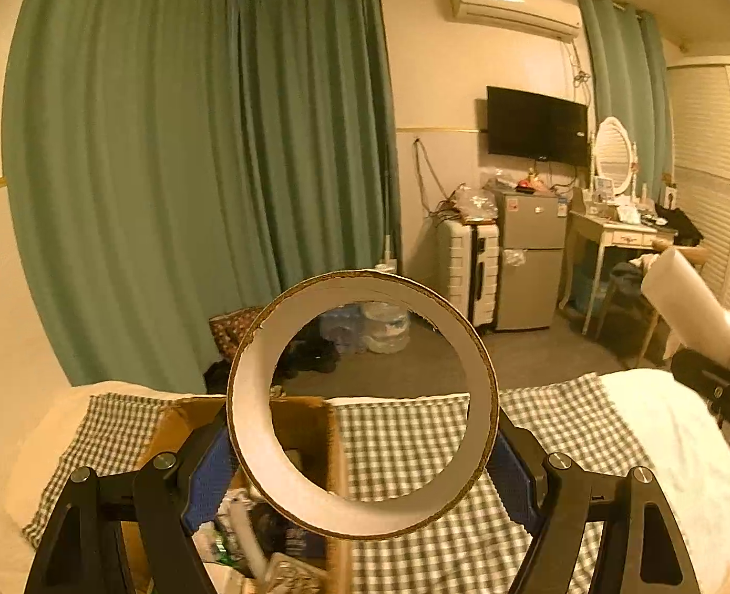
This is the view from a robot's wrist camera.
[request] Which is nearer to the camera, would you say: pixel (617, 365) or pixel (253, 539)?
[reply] Pixel (253, 539)
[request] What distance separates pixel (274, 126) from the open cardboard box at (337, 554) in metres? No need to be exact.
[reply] 1.99 metres
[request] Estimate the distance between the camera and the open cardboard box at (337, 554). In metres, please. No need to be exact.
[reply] 0.19 metres
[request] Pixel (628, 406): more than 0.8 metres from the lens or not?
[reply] No
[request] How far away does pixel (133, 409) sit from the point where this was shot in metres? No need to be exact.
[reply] 0.48 metres
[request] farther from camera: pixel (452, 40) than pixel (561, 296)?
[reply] No
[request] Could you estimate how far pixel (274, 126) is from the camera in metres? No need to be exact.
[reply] 1.68 metres
